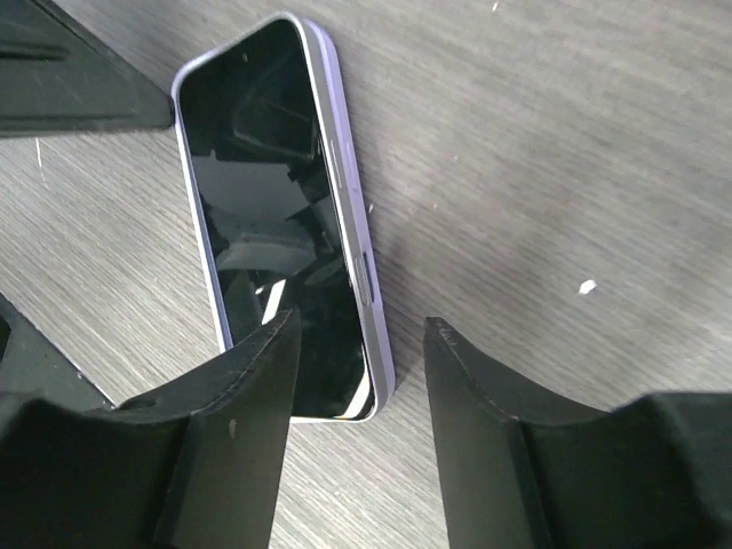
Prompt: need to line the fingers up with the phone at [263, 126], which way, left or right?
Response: Left.

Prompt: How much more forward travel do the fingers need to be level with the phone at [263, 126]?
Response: ~68 mm.

